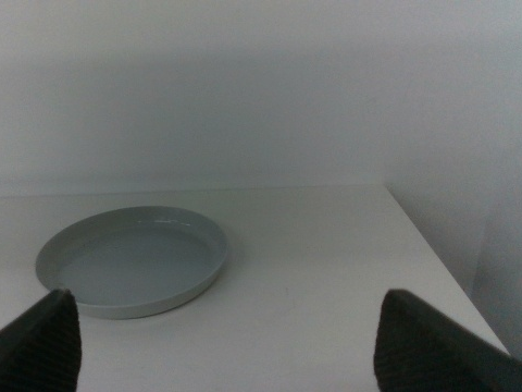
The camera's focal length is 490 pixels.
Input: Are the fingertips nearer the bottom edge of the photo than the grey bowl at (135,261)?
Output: Yes
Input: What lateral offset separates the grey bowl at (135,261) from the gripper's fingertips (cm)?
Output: Left: 7.5 centimetres
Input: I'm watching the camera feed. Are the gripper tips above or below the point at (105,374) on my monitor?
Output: Above
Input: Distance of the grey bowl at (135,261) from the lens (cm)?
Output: 49.3 centimetres
